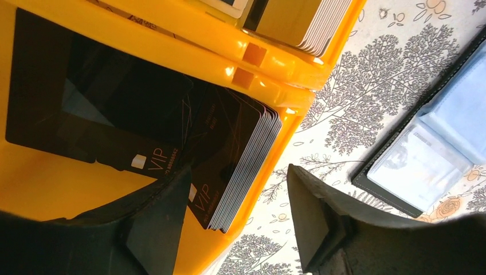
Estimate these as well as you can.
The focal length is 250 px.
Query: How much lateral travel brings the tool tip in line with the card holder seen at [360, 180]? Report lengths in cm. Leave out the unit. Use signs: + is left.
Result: -10.6
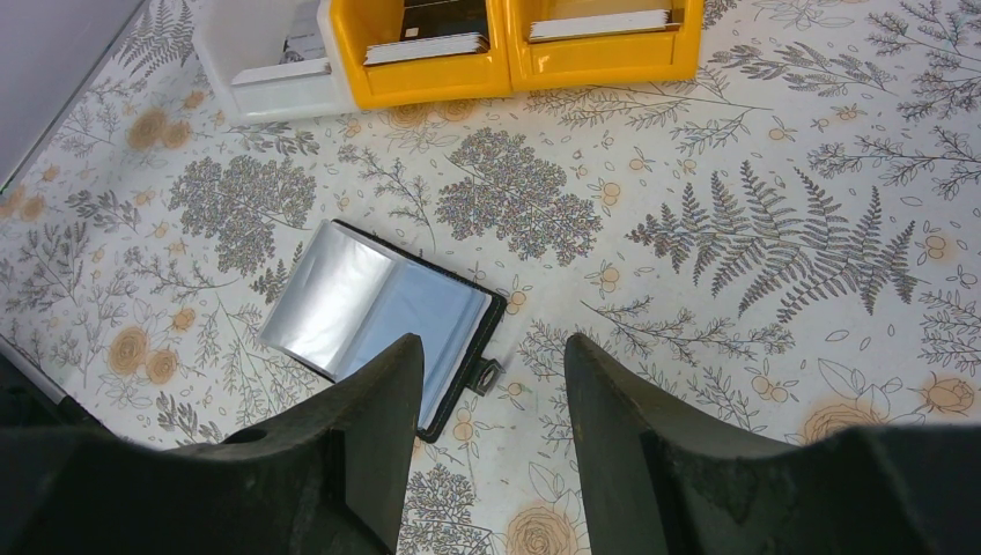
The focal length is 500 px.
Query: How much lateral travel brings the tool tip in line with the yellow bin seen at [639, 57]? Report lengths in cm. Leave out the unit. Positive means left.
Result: -9.2
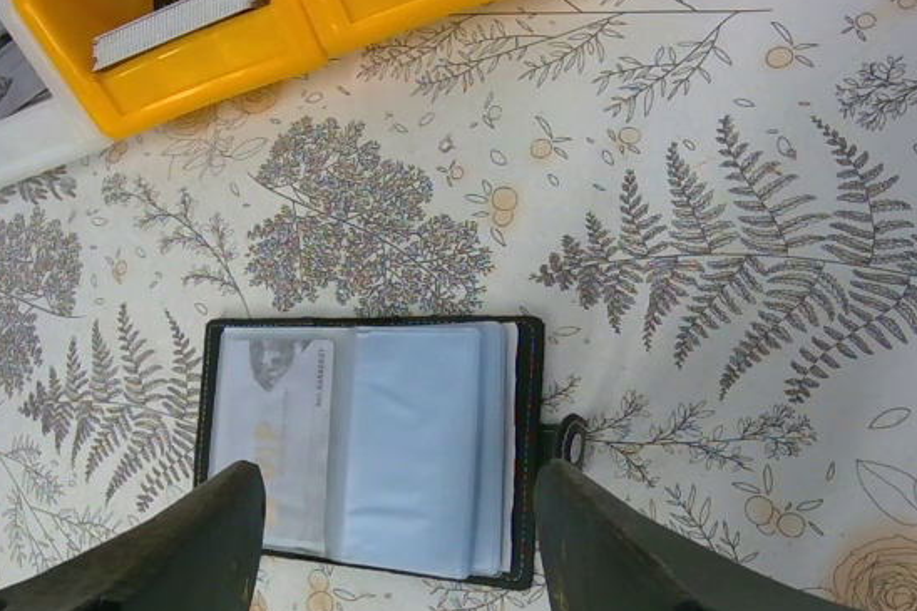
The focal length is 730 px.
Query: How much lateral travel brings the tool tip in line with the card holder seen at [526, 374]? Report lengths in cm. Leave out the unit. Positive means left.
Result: -4.8
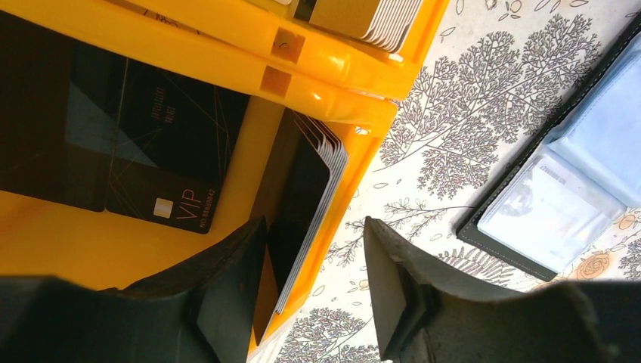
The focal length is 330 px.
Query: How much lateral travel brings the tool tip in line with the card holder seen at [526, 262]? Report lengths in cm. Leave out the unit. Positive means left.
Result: -15.0
